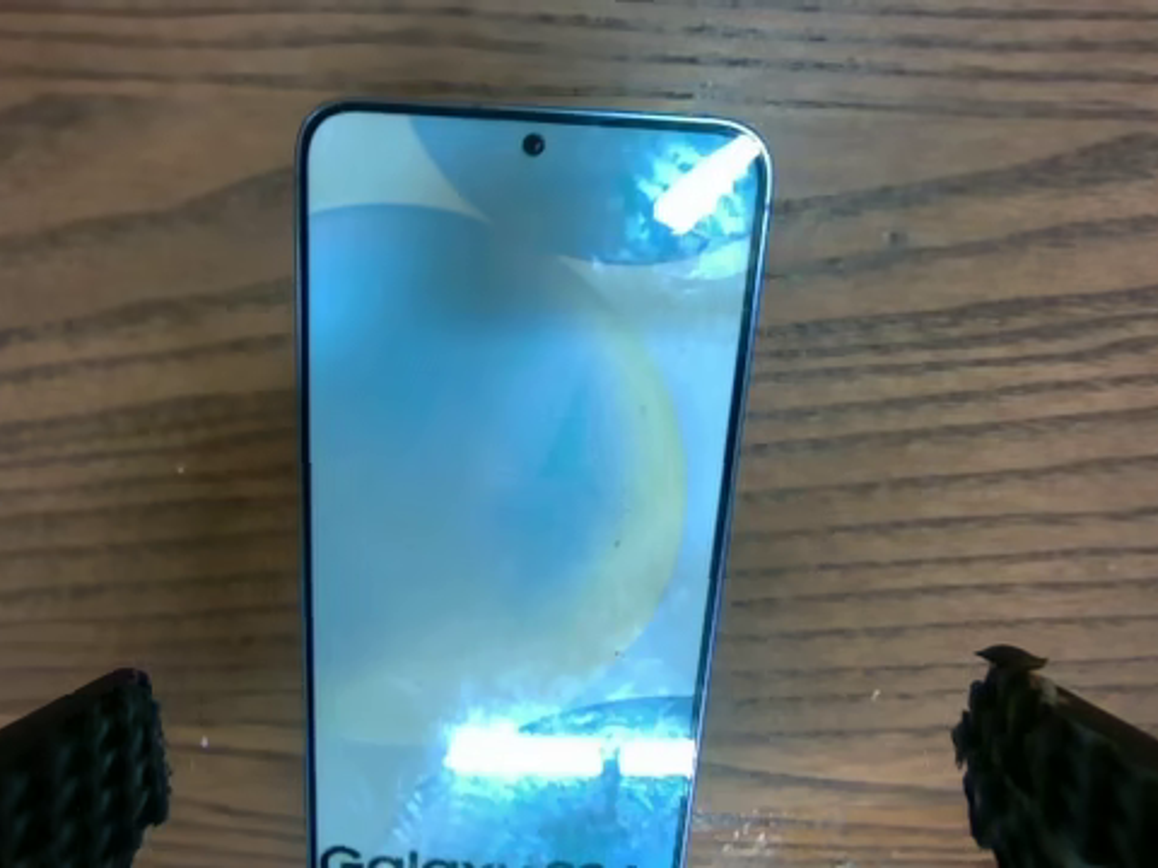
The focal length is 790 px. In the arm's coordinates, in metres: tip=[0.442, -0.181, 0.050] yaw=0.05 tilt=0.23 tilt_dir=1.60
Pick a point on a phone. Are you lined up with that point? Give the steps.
Phone: pixel (529, 239)
Going straight down, the gripper lands at: (533, 570)
Gap right in the image ≈ -0.001 m
Gap up in the image ≈ 0.056 m
Image right, in the arm's axes = (cos(yaw), sin(yaw)) = (cos(0.05), sin(0.05)) = (0.999, 0.050)
Image up, in the arm's axes = (-sin(yaw), cos(yaw)) = (-0.050, 0.999)
Move = gap right · image right + gap up · image up = -0.001 · (0.999, 0.050) + 0.056 · (-0.050, 0.999) = (-0.004, 0.056) m
Goal = tip + move = (0.442, -0.181) + (-0.004, 0.056) = (0.438, -0.125) m
Length of the move = √((-0.004)² + 0.056²) = 0.056 m
Lined up (within 0.02 m)? 0.056 ≥ 0.02, so no
